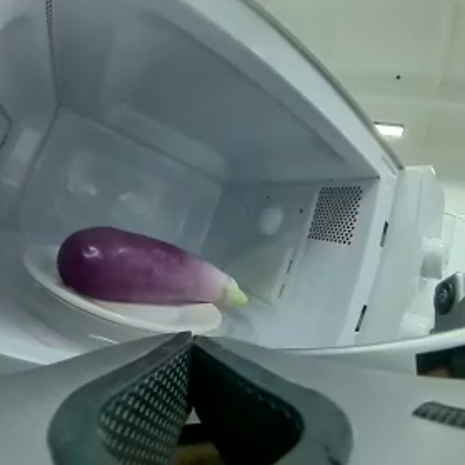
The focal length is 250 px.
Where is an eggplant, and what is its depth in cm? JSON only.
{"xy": [107, 264], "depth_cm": 13.3}
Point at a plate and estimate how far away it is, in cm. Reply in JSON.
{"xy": [174, 324], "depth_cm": 13.9}
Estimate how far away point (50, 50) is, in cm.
16.1
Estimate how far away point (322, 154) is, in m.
0.198
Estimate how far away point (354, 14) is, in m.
2.163
